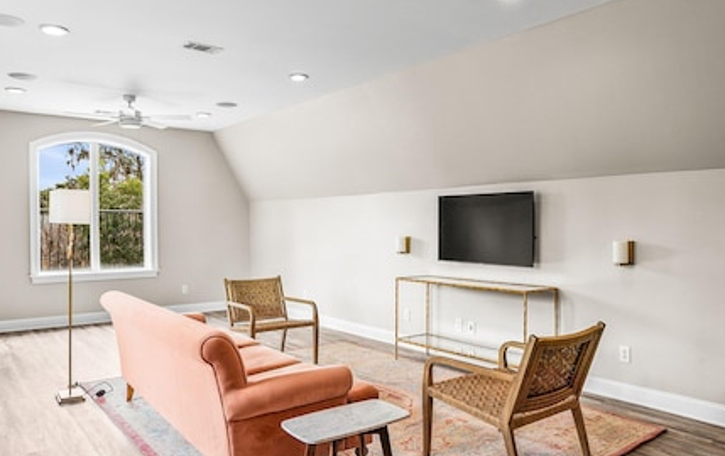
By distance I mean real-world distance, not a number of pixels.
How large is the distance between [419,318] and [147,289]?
3.96m

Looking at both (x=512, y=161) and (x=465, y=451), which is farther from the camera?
(x=512, y=161)

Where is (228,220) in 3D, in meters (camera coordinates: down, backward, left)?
(-0.11, -8.35, 1.96)

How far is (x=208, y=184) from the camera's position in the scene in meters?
8.13

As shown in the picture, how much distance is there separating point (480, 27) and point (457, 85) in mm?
831

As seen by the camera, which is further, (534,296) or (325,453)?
(534,296)

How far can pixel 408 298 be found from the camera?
5.94 metres

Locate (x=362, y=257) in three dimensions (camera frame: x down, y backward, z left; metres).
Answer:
(0.35, -6.53, -0.01)

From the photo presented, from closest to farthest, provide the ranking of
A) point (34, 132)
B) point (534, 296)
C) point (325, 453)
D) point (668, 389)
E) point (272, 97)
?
point (325, 453) < point (668, 389) < point (534, 296) < point (272, 97) < point (34, 132)

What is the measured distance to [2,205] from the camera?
6.67m

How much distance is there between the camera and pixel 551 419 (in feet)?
12.1

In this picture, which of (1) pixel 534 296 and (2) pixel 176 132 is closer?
(1) pixel 534 296

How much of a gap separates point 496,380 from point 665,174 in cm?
196

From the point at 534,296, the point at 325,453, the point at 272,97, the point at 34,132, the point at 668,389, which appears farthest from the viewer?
the point at 34,132

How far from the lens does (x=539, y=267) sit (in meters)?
4.61

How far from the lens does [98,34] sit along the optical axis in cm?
376

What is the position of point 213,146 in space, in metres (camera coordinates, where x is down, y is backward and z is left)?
(-1.17, -8.11, 2.11)

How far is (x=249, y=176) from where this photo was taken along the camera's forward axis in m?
8.03

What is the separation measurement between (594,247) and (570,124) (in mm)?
971

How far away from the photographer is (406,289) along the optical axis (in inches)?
234

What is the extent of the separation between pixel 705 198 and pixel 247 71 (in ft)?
11.6

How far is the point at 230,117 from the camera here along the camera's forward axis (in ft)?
21.7

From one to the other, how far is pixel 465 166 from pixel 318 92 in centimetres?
153
